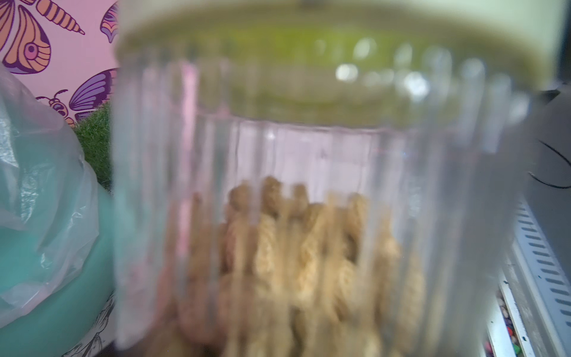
Find the real distance, not the image one, between pixel (39, 294) and pixel (40, 203).
around 2.7 inches
Measured from the camera, is pixel (39, 294) farther than pixel (88, 42)? Write 1 for yes and 0 for no.
0
Tell me which of pixel (40, 203) and pixel (93, 176) sits nearer to the lens.
pixel (40, 203)
am i right that pixel (64, 87) is further from camera than pixel (80, 247)
Write 1 for yes and 0 for no.
1
Camera-to-pixel (43, 45) range?
around 14.9 inches
